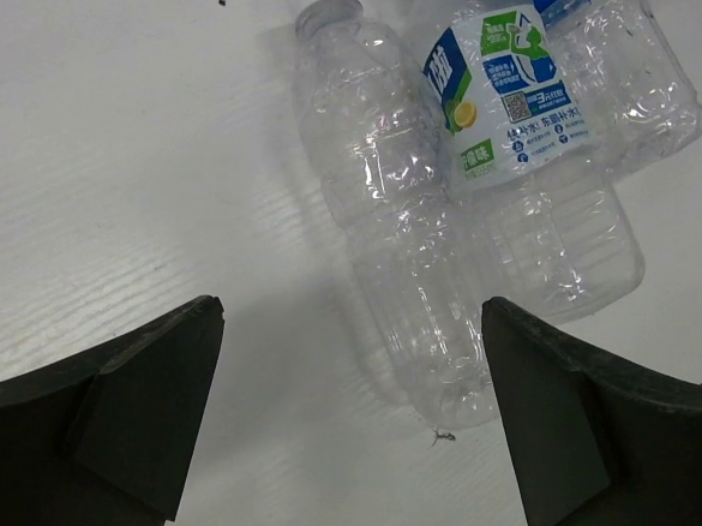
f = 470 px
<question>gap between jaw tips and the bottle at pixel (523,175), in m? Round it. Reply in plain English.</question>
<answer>The bottle at pixel (523,175) sits 0.11 metres from the gripper's fingertips.</answer>
